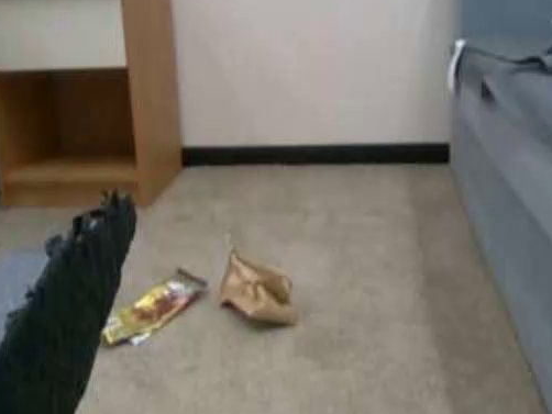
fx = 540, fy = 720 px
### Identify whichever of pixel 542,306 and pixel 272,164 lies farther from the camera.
Pixel 272,164

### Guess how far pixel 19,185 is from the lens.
Roughly 145 centimetres

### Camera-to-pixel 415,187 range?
Roughly 140 centimetres

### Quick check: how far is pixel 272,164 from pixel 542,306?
Roughly 107 centimetres

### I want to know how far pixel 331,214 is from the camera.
Roughly 128 centimetres

